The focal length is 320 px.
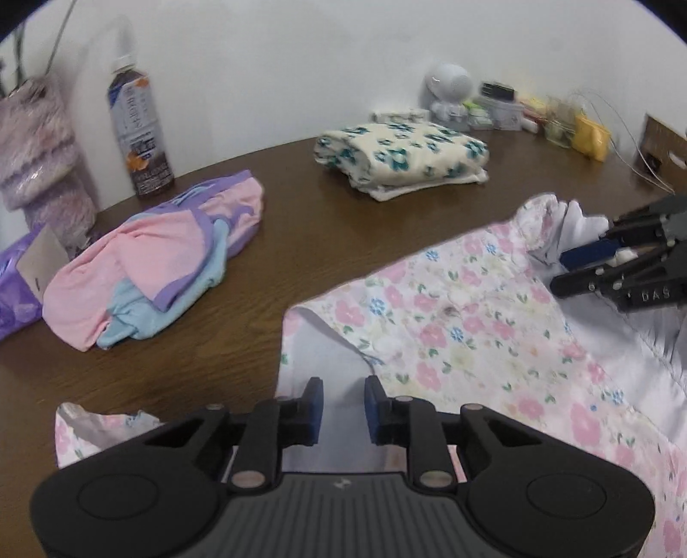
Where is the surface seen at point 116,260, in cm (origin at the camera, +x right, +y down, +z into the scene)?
(-19.0, -4.1, 21.5)

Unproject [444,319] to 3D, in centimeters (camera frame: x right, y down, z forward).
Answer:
(6.4, 0.6, 19.5)

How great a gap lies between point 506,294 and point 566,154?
0.52m

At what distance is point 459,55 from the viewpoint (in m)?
0.46

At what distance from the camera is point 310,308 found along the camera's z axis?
7.91 inches

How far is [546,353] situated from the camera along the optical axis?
0.575 ft

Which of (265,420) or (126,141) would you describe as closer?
(265,420)

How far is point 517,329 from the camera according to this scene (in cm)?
18.9

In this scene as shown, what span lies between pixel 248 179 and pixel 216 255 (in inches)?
6.03

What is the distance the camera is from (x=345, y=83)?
0.44 m

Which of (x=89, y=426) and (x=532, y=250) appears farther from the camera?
(x=532, y=250)

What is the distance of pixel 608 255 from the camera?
18.5 cm

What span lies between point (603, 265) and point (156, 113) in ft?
1.69

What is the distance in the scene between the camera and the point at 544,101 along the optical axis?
1.870 feet

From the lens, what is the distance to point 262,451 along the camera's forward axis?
70 mm

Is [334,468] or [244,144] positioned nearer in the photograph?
[334,468]

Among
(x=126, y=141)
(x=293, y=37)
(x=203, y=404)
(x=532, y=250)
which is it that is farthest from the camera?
(x=293, y=37)

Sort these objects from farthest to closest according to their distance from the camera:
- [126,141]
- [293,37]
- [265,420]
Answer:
[293,37], [126,141], [265,420]

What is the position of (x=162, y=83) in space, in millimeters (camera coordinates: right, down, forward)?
(-259, -324, 315)

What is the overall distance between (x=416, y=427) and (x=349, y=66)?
555 millimetres

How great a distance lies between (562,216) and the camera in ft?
0.81

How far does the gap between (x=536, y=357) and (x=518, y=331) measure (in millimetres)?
23

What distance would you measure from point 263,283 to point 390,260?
99 mm
